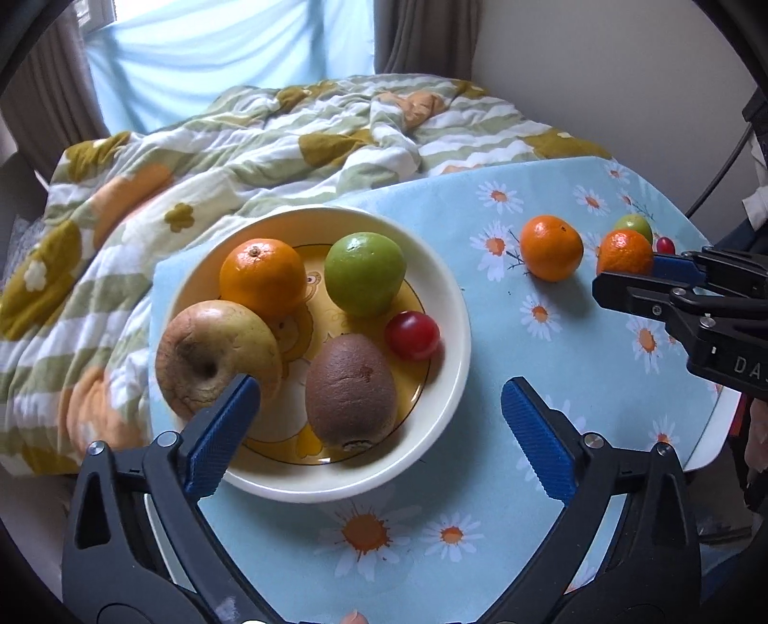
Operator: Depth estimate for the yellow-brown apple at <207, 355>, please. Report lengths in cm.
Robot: About 12cm from the camera.
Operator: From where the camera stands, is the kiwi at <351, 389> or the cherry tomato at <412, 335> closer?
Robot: The nearer one is the kiwi.
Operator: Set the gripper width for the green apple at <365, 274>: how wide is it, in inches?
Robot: Approximately 2in.
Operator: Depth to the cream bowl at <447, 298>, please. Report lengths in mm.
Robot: Somewhere near 182mm.
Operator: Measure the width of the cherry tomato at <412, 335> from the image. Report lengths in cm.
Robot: Looks like 3cm.
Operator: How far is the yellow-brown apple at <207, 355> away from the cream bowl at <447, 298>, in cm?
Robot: About 14cm.
